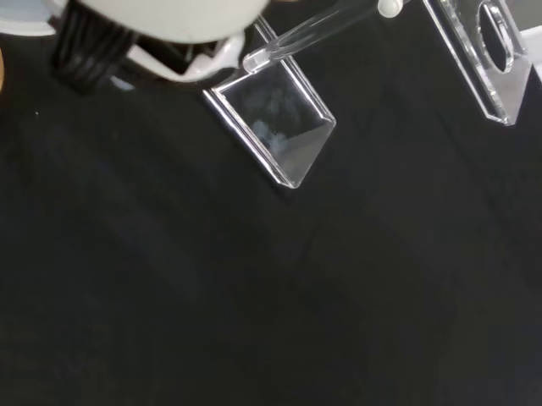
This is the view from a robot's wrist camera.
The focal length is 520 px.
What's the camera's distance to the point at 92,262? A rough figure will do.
313mm
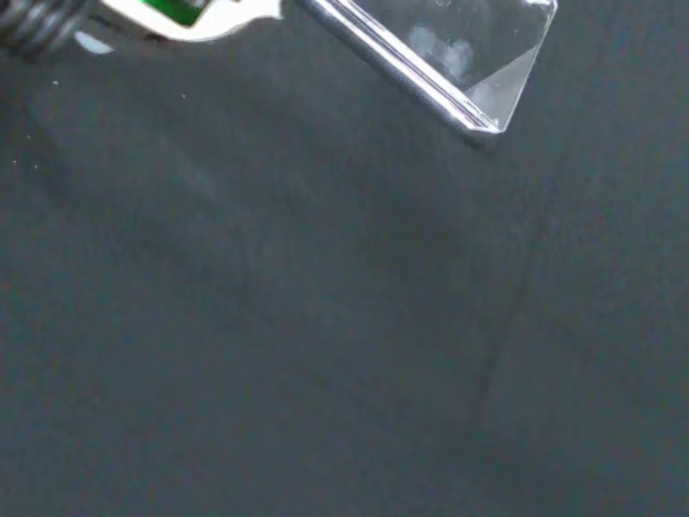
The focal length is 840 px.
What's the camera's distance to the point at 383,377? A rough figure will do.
348mm
